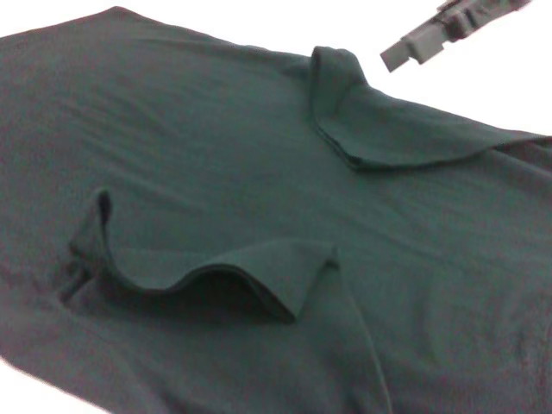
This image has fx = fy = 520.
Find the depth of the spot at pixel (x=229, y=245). I'd say 13.6 inches.
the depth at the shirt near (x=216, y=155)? 17.3 inches or so.
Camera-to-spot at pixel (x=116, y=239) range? The spot at pixel (x=116, y=239) sits about 13.7 inches away.
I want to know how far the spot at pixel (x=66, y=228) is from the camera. The camera is 14.0 inches from the spot at pixel (x=66, y=228).
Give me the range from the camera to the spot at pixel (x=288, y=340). I'd say 11.0 inches.
